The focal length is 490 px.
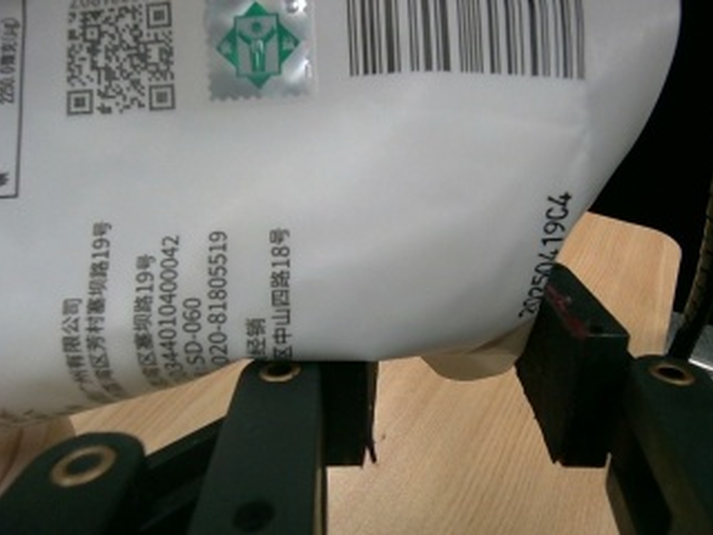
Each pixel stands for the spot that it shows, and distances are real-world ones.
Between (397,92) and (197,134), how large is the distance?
0.026 meters

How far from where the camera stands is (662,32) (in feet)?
0.197

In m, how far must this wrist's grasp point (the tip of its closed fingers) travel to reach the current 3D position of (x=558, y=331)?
0.040

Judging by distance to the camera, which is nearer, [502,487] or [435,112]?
[435,112]

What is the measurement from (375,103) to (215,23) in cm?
2.3

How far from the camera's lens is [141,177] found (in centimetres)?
6.4

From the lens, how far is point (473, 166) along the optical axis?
6.1 centimetres

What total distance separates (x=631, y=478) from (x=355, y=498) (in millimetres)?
137

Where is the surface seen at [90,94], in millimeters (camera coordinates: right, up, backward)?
(-34, 22, -65)

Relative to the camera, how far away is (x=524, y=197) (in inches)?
2.47

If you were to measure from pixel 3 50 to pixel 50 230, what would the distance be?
0.024 m

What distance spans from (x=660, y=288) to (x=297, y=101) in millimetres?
298

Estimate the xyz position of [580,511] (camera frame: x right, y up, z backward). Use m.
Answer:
(0.085, -0.093, -0.176)

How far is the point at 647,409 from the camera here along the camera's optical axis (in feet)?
0.195

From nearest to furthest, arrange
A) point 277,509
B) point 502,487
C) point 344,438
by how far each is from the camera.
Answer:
point 277,509 < point 344,438 < point 502,487

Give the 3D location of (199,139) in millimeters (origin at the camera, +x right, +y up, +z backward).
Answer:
(-20, 16, -64)

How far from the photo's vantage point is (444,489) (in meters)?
0.186

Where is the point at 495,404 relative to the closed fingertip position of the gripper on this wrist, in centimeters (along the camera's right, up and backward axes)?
(4.5, -5.6, -10.6)

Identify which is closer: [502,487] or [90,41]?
[90,41]

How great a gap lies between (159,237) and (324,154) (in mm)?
23

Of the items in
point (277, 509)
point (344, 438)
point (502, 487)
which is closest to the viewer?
point (277, 509)

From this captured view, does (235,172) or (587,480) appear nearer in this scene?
(235,172)

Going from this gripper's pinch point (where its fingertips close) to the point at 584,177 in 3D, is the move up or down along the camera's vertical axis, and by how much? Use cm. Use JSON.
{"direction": "up", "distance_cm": 2.0}

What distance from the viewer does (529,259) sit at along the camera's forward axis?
0.067 meters

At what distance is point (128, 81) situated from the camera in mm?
65

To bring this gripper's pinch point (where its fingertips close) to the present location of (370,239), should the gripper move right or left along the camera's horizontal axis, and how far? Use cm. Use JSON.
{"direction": "left", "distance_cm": 1.8}

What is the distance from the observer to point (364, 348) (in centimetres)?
6.8
